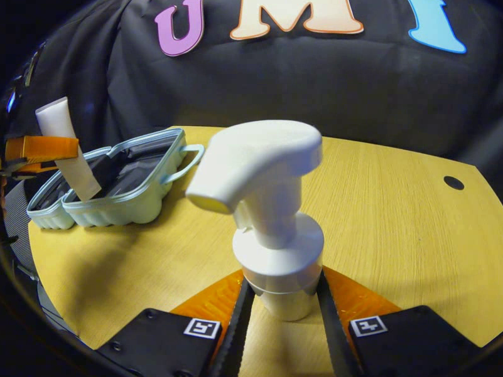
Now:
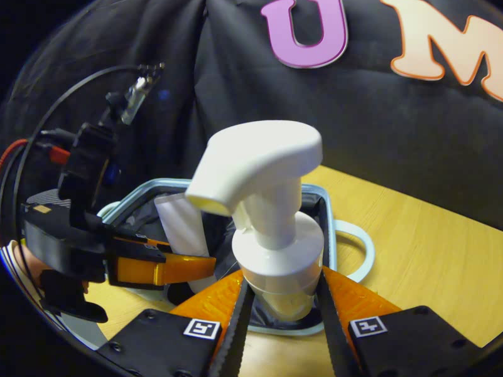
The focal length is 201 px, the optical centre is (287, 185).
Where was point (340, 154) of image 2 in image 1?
[211, 113]
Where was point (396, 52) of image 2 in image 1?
[235, 25]
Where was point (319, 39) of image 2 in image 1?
[187, 32]
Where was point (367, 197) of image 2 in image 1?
hidden
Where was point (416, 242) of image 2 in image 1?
hidden
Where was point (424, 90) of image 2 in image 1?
[258, 45]
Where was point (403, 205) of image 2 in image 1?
hidden
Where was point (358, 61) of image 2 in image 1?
[213, 39]
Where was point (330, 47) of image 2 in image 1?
[193, 35]
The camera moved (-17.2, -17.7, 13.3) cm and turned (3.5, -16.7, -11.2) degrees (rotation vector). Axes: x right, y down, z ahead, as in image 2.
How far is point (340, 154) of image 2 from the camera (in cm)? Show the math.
Match in image 1: (211, 113)
Lens distortion: too large to triangulate
Estimated depth ≈ 57.9 cm
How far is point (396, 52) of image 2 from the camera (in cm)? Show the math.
Match in image 1: (235, 25)
Lens distortion: too large to triangulate
Estimated depth ≈ 32.8 cm
